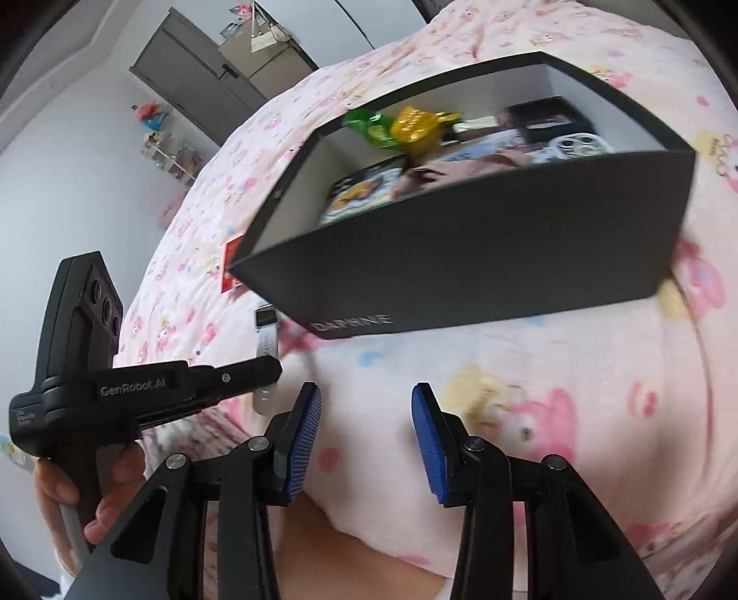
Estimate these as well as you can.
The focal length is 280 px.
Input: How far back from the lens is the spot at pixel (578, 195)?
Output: 99mm
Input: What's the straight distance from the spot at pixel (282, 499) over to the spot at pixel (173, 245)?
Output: 1004mm
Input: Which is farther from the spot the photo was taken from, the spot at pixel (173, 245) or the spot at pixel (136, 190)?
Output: the spot at pixel (136, 190)
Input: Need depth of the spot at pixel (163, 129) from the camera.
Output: 1825mm
